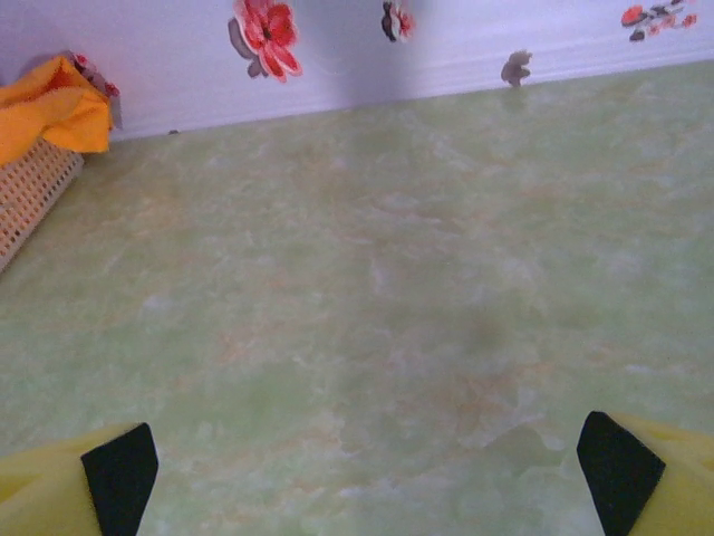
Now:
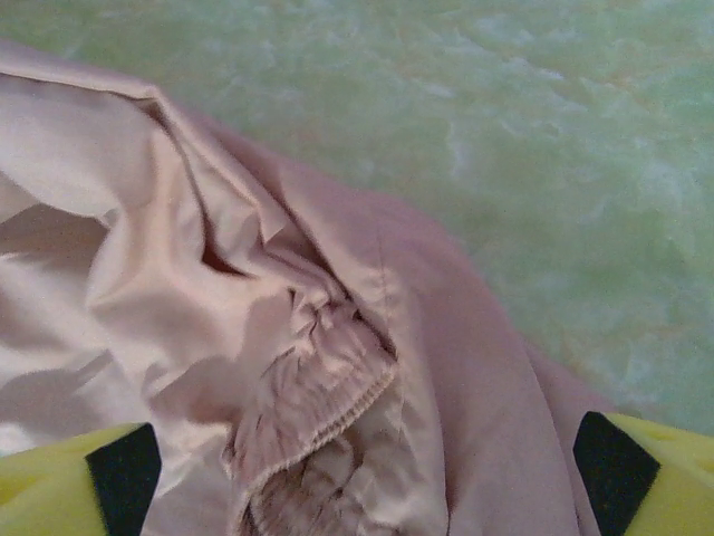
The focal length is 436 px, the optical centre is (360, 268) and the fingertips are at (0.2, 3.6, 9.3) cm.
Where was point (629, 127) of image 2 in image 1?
[489, 242]
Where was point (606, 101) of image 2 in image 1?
[471, 229]
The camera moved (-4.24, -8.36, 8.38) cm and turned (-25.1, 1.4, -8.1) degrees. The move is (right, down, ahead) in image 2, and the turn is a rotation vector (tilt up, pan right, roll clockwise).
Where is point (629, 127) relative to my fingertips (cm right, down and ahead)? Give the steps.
Same point in image 1: (489, 242)
Lens distortion: small
Without the rotation = (489, 242) rotated by (25.1, -1.4, 8.1) degrees = (510, 54)
Parallax in x = 510 − 629 = -119 px
Pixels from centre = 510 − 360 = 150 px
Depth = (focal length × move right − pixels from centre × move ahead) ÷ parallax = (436 × (-4.24) − 150 × 8.38) ÷ (-119) = (-1848.64 − 1257) ÷ (-119) = -3105.64 ÷ (-119) = 26.1 cm
Right of the camera ≈ 16.4 cm
Down from the camera ≈ -8.5 cm
From the fingertips = (right, down, depth) − fingertips = (16.4, -8.5, 26.1) − (0.2, 3.6, 9.3) = (16.2, -12.1, 16.8) cm
Between the fingers? no
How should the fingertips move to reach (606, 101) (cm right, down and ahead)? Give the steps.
Same point in image 1: (471, 229)
Lens distortion: small
Without the rotation = (471, 229) rotated by (25.1, -1.4, 8.1) degrees = (494, 35)
Parallax in x = 494 − 606 = -112 px
Pixels from centre = 494 − 360 = 134 px
Depth = (focal length × move right − pixels from centre × move ahead) ÷ parallax = (436 × (-4.24) − 134 × 8.38) ÷ (-112) = (-1848.64 − 1122.92) ÷ (-112) = -2971.56 ÷ (-112) = 26.5 cm
Right of the camera ≈ 15.2 cm
Down from the camera ≈ -10.3 cm
From the fingertips = (right, down, depth) − fingertips = (15.2, -10.3, 26.5) − (0.2, 3.6, 9.3) = (15.0, -13.9, 17.2) cm
Between the fingers? no
